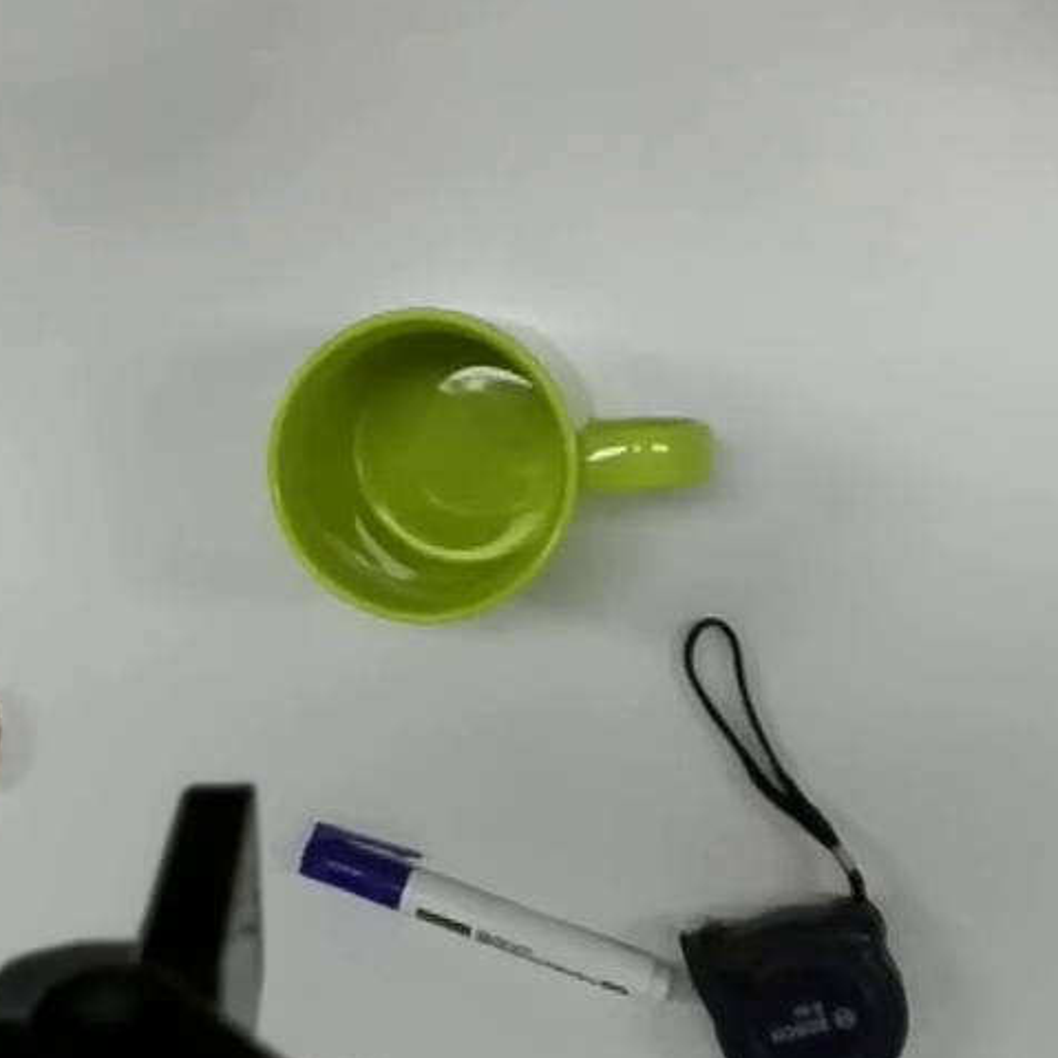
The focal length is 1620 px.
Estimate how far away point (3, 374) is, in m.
0.552
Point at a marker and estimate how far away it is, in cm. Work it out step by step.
Location: (356, 864)
Endpoints: (305, 843), (670, 983)
Size in the image = √((670 − 305)² + (983 − 843)²) = 391 px
Actual size ≈ 13.2 cm
Depth = focal length × actual size / size in the image = 1620 × 13.2 / 391 = 54.7 cm
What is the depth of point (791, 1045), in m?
0.523
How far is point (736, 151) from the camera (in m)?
0.499
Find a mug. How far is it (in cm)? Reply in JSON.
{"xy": [445, 451], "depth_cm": 52.9}
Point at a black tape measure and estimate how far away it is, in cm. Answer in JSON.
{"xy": [798, 975], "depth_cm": 51.9}
